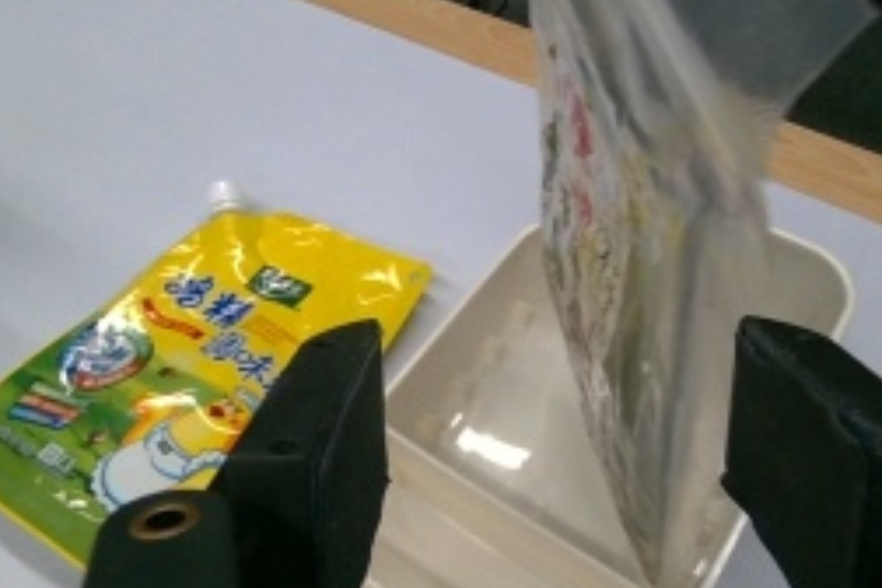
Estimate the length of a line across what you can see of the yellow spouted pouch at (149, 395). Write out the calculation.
Physical span ≈ 20.4 cm
Edges: (1, 509), (354, 238)
Span in the image = √((354 - 1)² + (509 - 238)²) = 445 px
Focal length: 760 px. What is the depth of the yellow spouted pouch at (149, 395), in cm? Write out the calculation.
Distance = focal length · physical span / span in the image = 760 · 20.4 / 445 = 34.8 cm
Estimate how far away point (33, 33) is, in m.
0.549
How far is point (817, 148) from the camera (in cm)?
46.9
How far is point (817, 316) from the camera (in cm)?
31.7
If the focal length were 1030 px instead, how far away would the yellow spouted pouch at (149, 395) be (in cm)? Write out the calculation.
Distance = focal length · physical span / span in the image = 1030 · 20.4 / 445 = 47.2 cm
